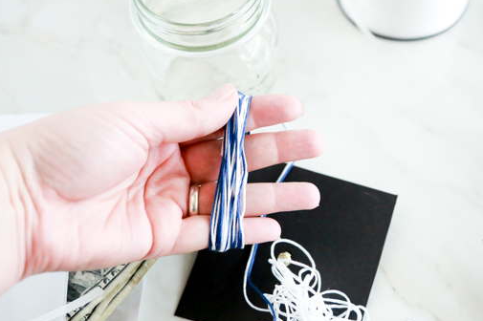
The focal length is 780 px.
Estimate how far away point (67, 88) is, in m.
0.52
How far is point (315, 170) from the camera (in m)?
0.49
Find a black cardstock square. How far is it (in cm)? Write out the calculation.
Position in the image: (315, 230)
Endpoints: (175, 314), (395, 200)
Apparent size = √((395 - 175)² + (314 - 200)²) = 248 px
Real size ≈ 14.5 cm
Depth = focal length · real size / apparent size = 780 · 14.5 / 248 = 45.6 cm
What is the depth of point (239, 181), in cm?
42.6
